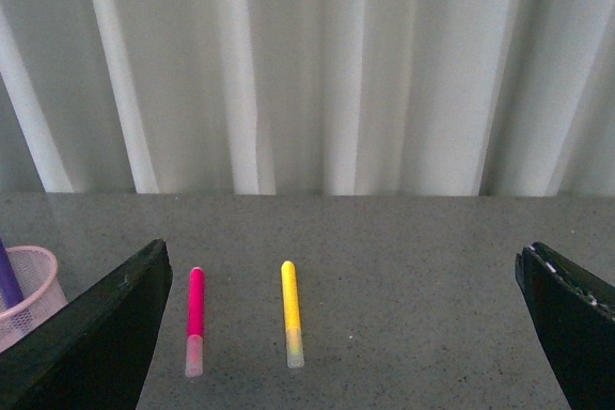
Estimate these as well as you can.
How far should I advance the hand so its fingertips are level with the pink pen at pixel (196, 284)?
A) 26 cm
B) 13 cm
A
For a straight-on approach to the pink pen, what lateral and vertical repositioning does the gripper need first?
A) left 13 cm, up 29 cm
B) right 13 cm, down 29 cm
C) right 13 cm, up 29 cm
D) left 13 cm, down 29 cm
D
